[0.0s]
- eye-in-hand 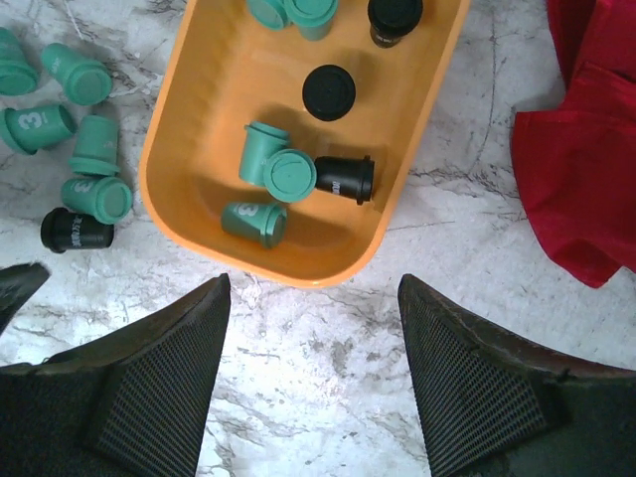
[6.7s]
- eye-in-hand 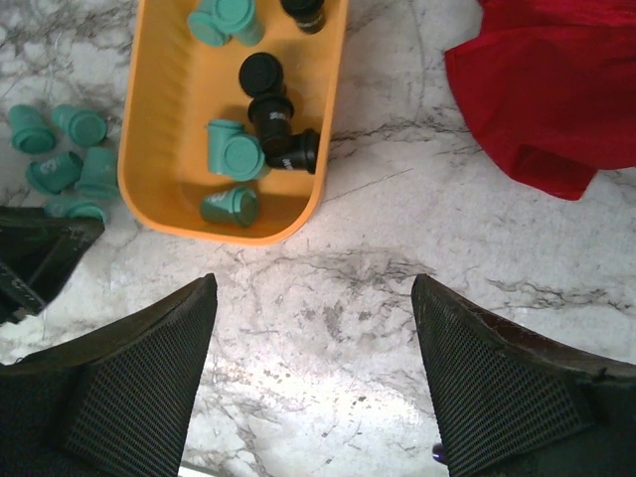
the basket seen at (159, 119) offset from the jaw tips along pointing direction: 21 centimetres
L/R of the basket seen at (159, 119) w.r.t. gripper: left
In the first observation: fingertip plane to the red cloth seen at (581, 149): 15 centimetres
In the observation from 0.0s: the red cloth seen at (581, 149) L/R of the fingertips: right
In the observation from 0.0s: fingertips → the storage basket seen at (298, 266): 12 centimetres
